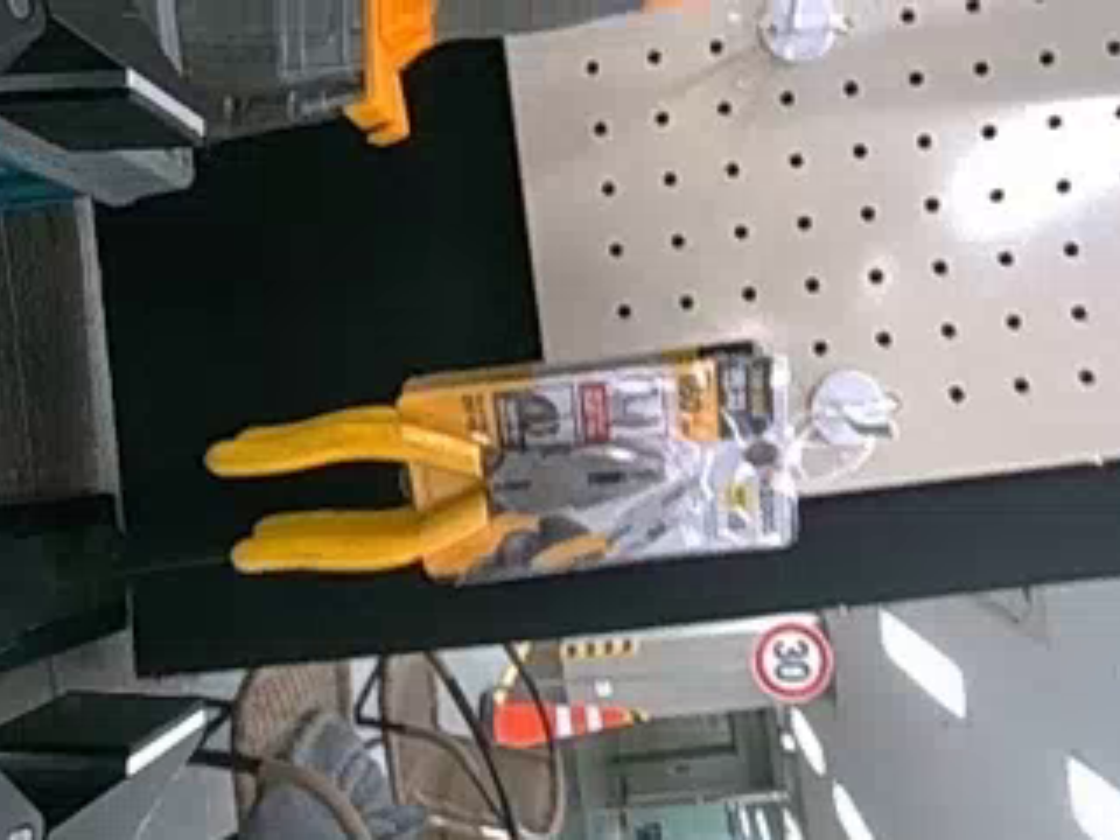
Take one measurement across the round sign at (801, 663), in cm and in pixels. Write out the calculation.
Actual span ≈ 21.2 cm
Edges: (754, 663), (831, 663)
Span in the image = 831 − 754 = 77 px
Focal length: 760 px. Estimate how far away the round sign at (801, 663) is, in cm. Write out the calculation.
Depth = focal length × actual span / span in the image = 760 × 21.2 / 77 = 209.2 cm
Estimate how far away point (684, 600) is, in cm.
41.9
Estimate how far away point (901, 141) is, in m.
0.345
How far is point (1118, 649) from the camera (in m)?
1.343
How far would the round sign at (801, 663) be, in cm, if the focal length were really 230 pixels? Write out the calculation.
Depth = focal length × actual span / span in the image = 230 × 21.2 / 77 = 63.3 cm
